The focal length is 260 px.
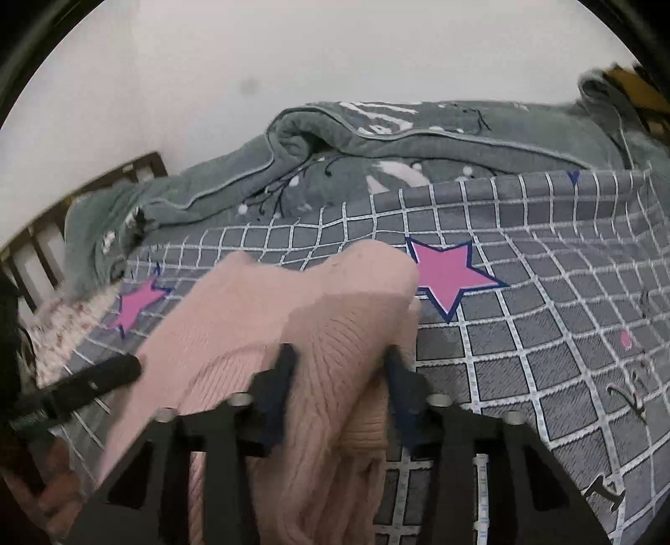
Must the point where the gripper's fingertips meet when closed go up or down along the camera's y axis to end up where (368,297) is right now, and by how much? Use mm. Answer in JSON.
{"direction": "up", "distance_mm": 31}

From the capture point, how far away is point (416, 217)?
1.084ft

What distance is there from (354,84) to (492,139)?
0.50 meters

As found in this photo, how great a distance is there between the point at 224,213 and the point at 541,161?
53.4 cm

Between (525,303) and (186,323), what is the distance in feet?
0.91

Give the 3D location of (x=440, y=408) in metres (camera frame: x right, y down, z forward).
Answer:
(0.032, 0.039, 0.072)

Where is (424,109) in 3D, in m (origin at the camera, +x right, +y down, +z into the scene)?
(0.164, -0.343, 0.398)

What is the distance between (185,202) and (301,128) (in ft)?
0.92

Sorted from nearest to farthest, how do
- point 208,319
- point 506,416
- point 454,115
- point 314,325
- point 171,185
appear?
point 506,416 < point 314,325 < point 208,319 < point 454,115 < point 171,185

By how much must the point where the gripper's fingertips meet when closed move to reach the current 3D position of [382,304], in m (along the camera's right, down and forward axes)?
(0.021, -0.027, 0.002)

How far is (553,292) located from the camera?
17.9cm

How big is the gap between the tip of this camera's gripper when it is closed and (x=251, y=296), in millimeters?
95

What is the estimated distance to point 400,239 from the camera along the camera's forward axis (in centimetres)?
30.8

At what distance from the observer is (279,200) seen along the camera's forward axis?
0.40 m

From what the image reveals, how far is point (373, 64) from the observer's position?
523 mm

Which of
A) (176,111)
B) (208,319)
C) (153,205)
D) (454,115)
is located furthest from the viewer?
(176,111)

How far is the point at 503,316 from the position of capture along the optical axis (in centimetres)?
18.5

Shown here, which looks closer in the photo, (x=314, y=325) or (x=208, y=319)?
(x=314, y=325)

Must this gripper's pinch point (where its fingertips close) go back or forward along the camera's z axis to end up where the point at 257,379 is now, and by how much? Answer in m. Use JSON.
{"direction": "back", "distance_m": 0.039}

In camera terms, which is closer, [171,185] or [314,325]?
[314,325]

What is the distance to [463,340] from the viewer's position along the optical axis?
18.2 cm

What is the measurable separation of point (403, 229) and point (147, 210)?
0.52m

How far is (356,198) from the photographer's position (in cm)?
36.4

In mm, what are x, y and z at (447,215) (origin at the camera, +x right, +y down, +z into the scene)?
(143, -94, 315)

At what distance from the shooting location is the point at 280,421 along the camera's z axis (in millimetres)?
78

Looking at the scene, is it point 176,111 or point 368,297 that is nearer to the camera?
point 368,297

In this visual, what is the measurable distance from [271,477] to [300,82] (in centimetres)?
87.6
